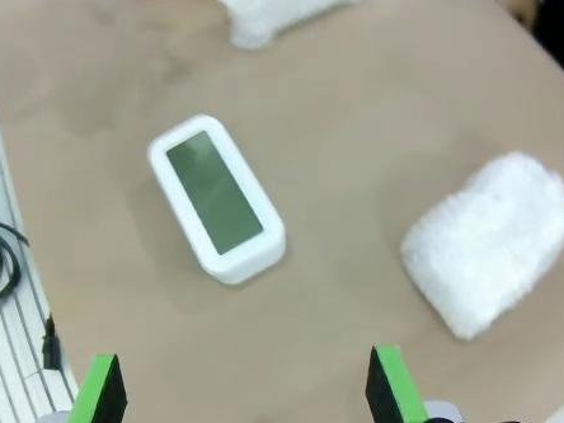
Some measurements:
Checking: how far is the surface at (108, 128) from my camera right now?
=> 45.7cm.
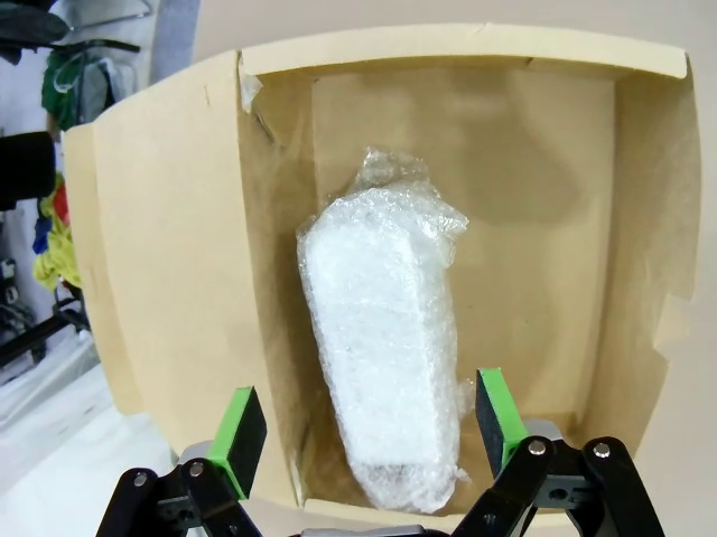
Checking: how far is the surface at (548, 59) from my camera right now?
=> 12.5cm.
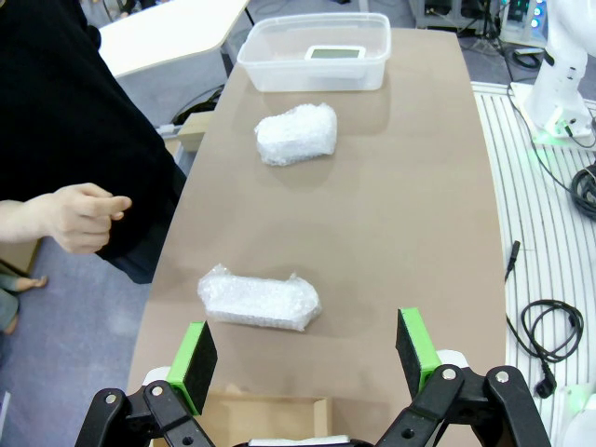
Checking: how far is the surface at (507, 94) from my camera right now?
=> 80.1cm.
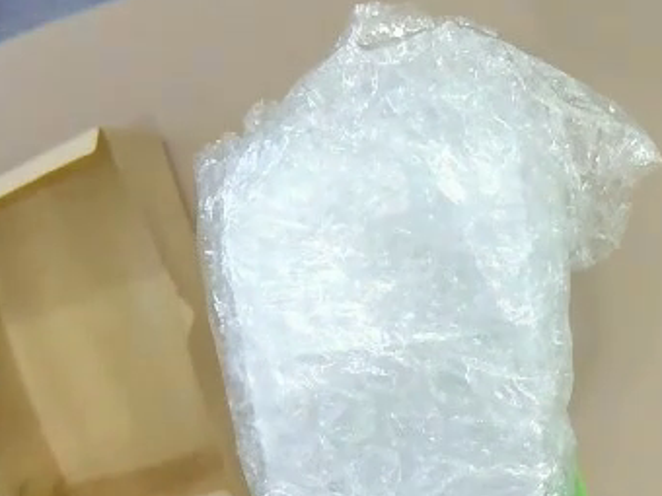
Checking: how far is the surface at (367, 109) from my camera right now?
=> 9.7cm.
